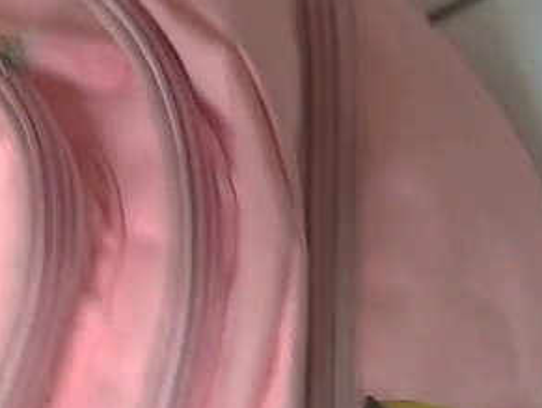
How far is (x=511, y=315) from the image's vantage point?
0.208 m

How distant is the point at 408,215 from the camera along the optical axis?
19.6cm

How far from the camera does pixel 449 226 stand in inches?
7.90

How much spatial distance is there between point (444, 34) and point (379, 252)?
10.1cm

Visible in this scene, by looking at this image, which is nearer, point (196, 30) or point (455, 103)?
point (196, 30)

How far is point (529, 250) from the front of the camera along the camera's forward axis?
21.4 centimetres

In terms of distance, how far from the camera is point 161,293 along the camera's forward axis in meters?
0.170

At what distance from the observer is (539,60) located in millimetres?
239

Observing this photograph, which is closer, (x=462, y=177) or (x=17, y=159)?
(x=17, y=159)

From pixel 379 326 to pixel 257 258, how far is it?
0.038m

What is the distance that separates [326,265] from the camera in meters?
0.181

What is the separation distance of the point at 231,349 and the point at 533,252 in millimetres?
93

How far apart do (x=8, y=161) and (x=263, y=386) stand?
0.084m

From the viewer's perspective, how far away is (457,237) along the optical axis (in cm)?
20.1

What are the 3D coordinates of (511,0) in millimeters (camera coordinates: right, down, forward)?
(75, -65, 245)

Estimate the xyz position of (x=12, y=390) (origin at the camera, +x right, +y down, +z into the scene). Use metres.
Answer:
(-0.064, 0.046, 0.176)

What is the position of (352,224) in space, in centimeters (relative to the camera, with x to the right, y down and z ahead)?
(1.9, 0.5, 18.8)

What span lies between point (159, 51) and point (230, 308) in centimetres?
6.7

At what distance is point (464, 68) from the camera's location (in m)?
0.224

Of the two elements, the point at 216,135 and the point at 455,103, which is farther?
the point at 455,103

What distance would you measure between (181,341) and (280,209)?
37 mm
